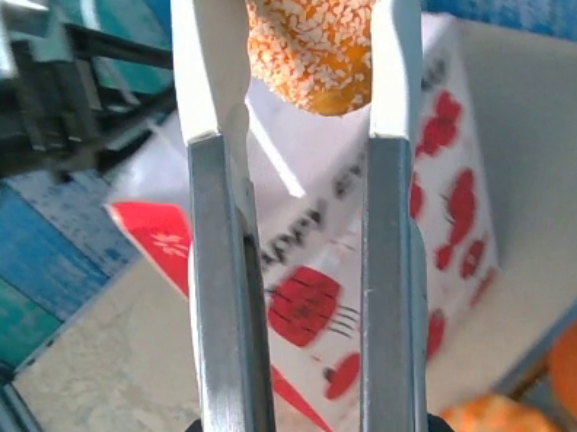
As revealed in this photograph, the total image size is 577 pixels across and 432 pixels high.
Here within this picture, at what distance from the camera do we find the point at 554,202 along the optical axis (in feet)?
1.75

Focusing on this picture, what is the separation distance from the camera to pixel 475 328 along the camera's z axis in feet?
1.58

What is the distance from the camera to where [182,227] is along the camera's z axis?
31.3 cm

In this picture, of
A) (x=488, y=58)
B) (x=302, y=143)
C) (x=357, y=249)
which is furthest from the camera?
(x=488, y=58)

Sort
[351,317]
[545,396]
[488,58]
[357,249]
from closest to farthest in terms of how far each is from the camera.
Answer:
1. [357,249]
2. [351,317]
3. [545,396]
4. [488,58]

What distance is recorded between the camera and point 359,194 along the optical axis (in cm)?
32.4

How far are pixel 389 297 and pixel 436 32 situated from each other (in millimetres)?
281

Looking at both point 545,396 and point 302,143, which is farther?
point 545,396

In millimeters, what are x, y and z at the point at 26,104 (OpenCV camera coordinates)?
(-137, -58, 307)

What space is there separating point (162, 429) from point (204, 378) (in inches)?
19.70

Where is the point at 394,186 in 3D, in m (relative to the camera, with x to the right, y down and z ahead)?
(0.016, -0.004, 0.086)

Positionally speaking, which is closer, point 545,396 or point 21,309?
point 545,396

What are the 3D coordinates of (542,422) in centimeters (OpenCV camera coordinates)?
(18.1, 14.7, 38.9)

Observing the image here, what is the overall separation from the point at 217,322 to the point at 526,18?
739mm

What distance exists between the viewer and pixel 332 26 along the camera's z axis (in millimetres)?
124

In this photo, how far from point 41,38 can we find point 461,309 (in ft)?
1.19

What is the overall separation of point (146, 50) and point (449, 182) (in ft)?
0.69

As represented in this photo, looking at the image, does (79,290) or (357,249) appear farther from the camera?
(79,290)

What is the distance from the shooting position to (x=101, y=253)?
0.74m

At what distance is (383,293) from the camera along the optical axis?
8.0 centimetres

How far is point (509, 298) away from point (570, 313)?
52mm

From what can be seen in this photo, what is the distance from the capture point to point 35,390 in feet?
2.05

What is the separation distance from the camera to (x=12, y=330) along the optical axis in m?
0.69
